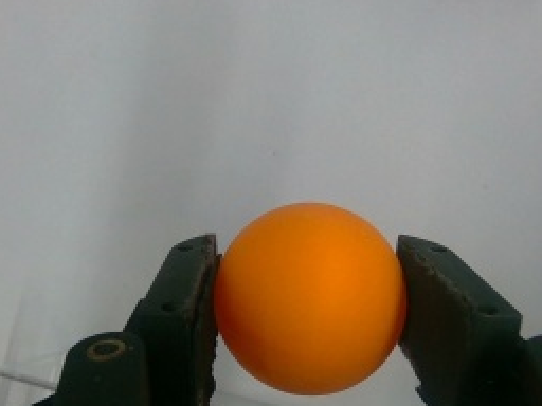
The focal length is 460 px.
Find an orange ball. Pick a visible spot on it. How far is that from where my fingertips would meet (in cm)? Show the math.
Where the fingertips would meet: pixel (306, 273), depth ≈ 11.4 cm
Orange ball: pixel (308, 288), depth ≈ 7.6 cm
Forward = object depth - fingertip depth = 7.6 - 11.4 = -3.8 cm
Right of the fingertips ≈ -0.3 cm
Down from the fingertips ≈ 0.0 cm
Total distance = sqrt(forward^2 + right^2 + down^2) = sqrt((-3.8)^2 + (-0.3)^2 + 0.0^2) = 3.8 cm
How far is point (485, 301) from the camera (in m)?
0.067
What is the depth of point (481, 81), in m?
0.274
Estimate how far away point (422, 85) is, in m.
0.280
